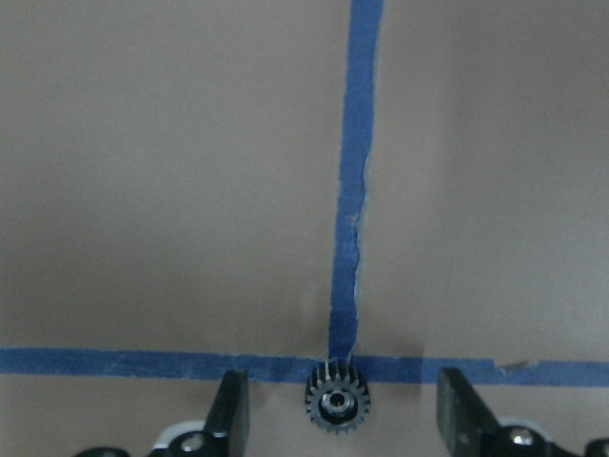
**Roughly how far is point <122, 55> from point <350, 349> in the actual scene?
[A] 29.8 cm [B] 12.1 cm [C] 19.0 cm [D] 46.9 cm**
[B]

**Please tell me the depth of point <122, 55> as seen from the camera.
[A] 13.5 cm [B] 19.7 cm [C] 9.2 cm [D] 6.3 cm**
[A]

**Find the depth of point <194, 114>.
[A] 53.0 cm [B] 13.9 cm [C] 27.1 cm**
[B]

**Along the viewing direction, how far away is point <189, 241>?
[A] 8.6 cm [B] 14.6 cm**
[B]

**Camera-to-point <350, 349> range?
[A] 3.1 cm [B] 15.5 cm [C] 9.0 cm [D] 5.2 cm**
[B]

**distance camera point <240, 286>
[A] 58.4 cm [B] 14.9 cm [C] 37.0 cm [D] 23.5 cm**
[B]

